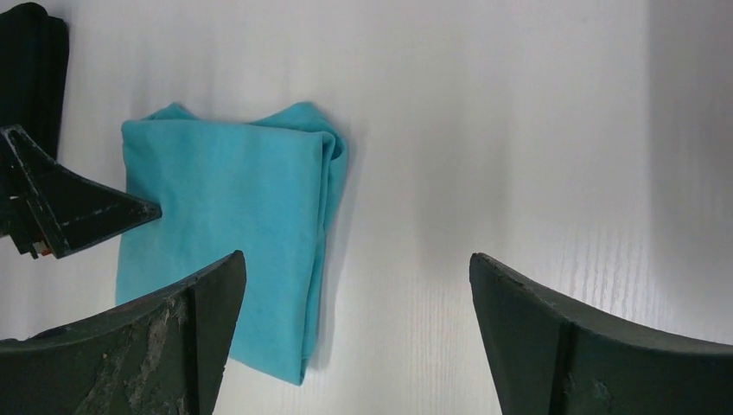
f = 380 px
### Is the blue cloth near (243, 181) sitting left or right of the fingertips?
Left

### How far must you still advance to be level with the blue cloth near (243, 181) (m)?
0.152 m

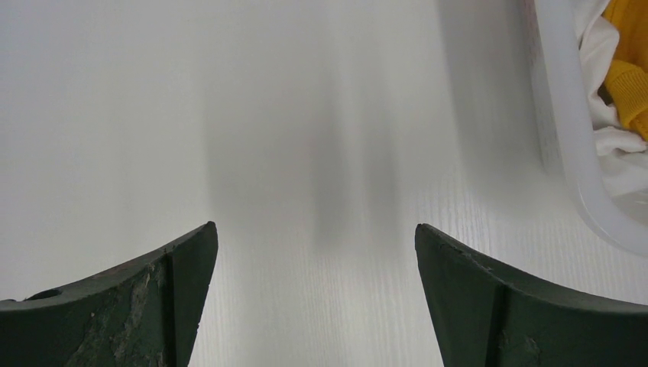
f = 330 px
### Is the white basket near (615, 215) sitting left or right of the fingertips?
Right

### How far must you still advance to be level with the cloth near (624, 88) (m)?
0.053 m

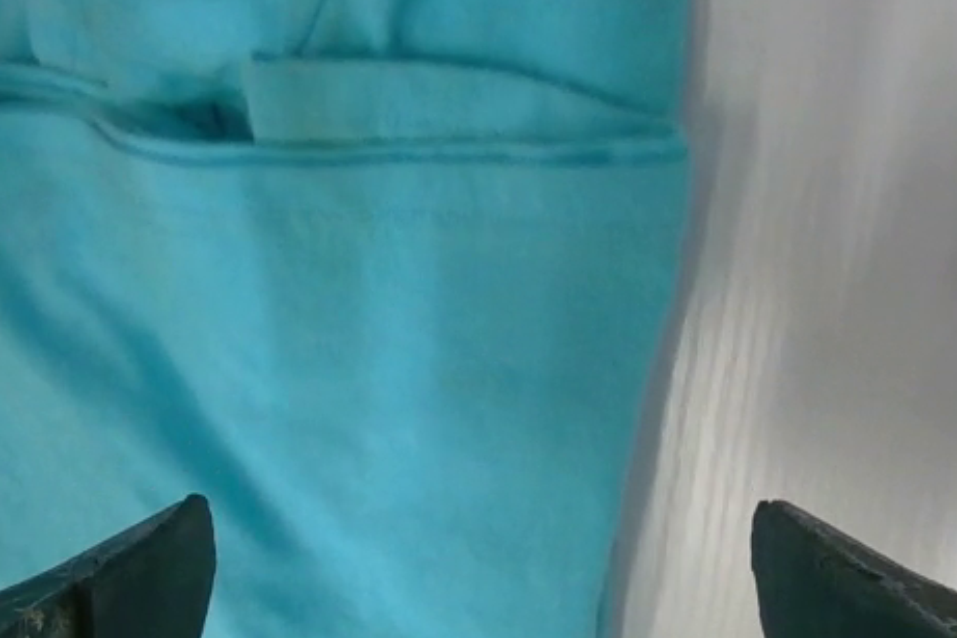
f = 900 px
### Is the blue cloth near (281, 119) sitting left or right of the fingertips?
Left

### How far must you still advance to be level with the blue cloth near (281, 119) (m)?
0.093 m

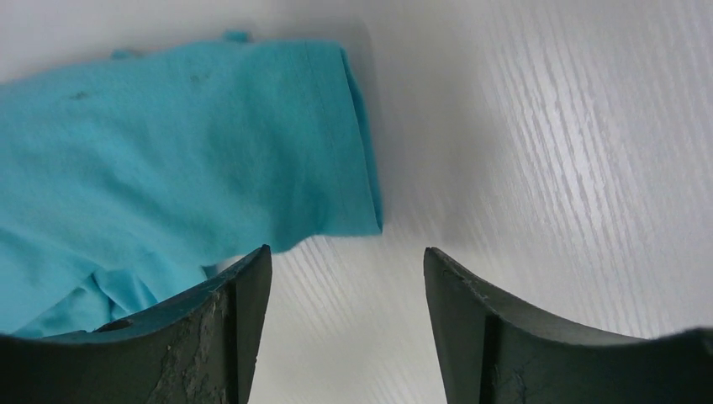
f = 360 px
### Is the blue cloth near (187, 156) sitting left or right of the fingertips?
Left

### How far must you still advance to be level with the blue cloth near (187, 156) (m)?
0.031 m

